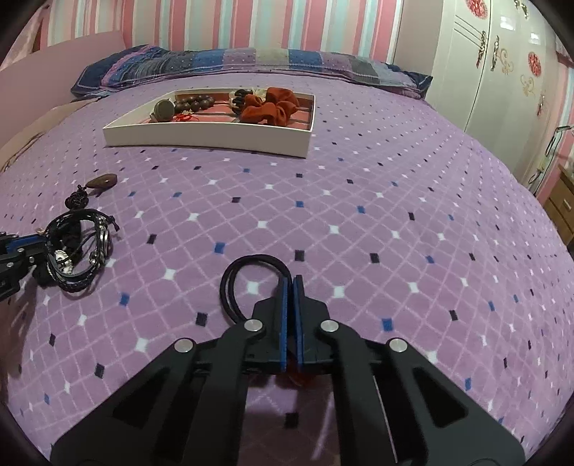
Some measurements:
the point at column 148, row 322/the point at column 442, row 227 farther from lens: The point at column 442, row 227
farther of the point at column 427, row 225 and the point at column 428, row 100: The point at column 428, row 100
the point at column 440, row 317 depth estimate: 4.4 inches
the point at column 355, row 52 depth from viewpoint: 48.8 inches
distance camera to the point at column 238, row 147: 9.9 inches
